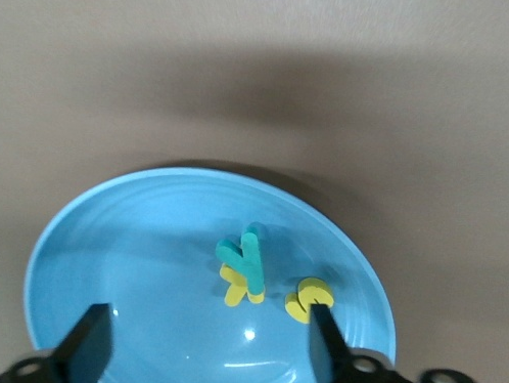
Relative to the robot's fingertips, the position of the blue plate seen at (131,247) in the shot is higher.
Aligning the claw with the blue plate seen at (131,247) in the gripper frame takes 45 millimeters left and 15 millimeters up.
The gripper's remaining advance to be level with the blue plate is 49 millimeters.
